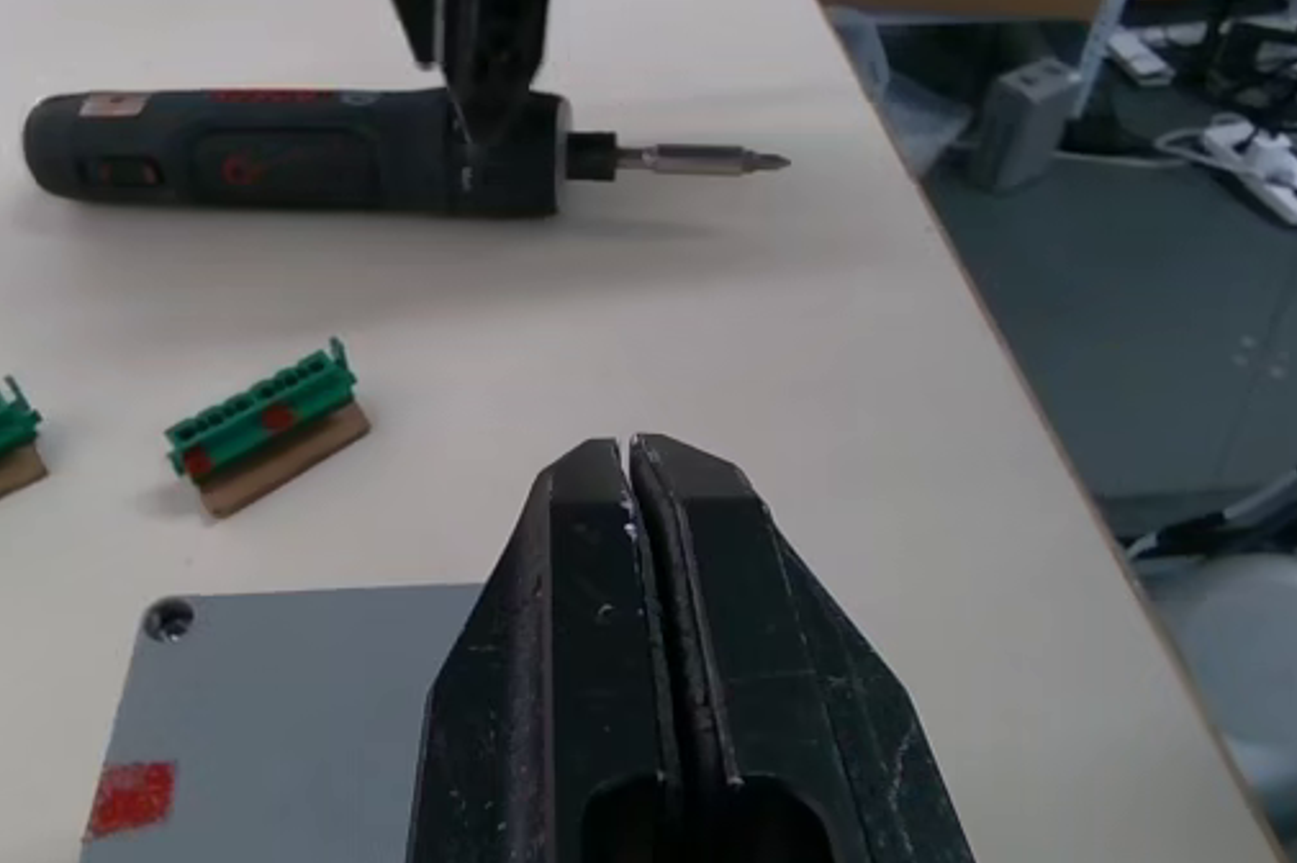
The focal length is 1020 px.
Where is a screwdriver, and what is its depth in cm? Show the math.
Pixel: (178, 147)
Edge pixels: (24, 142), (786, 162)
Span in the image = √((786 - 24)² + (162 - 142)²) = 762 px
Actual span ≈ 24.1 cm
Distance = focal length × actual span / span in the image = 1020 × 24.1 / 762 = 32.3 cm
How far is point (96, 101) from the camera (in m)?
0.32
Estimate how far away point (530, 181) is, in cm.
30.4
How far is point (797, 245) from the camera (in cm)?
31.0
